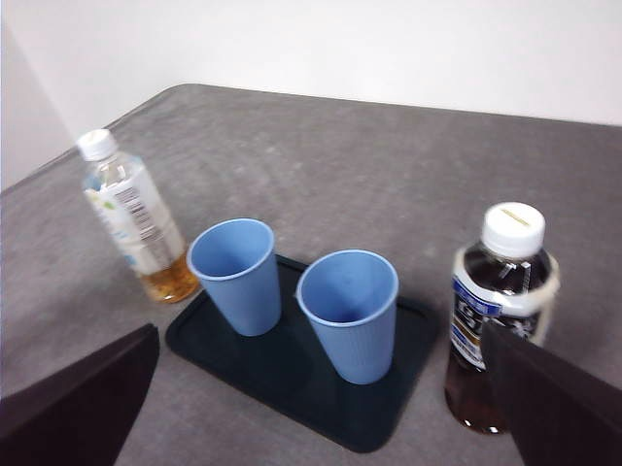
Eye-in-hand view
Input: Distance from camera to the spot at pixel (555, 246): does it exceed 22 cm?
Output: yes
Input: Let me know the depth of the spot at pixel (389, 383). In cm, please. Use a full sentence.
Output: The camera sees the spot at pixel (389, 383) at a depth of 40.0 cm.
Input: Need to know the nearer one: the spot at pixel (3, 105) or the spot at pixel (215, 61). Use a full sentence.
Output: The nearer to the camera, of the spot at pixel (3, 105) and the spot at pixel (215, 61), is the spot at pixel (215, 61).
